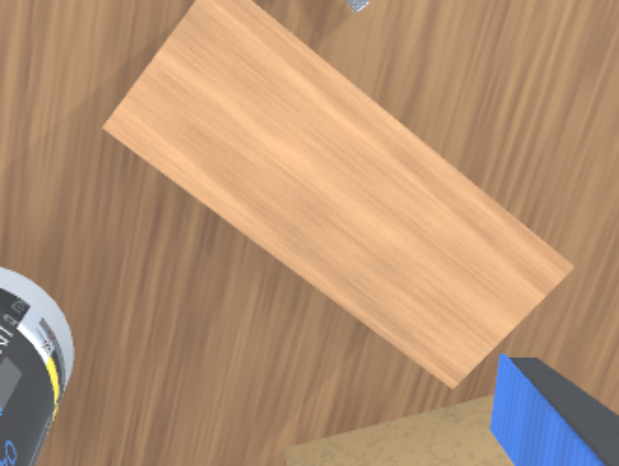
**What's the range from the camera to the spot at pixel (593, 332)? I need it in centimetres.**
25.6 centimetres

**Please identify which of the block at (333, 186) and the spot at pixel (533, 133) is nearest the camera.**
The block at (333, 186)

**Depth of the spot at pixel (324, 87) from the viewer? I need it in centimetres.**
15.5 centimetres

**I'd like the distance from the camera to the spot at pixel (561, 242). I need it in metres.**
0.242 metres

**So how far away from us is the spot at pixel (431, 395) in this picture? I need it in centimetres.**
25.5 centimetres

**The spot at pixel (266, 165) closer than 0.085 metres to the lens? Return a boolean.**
False

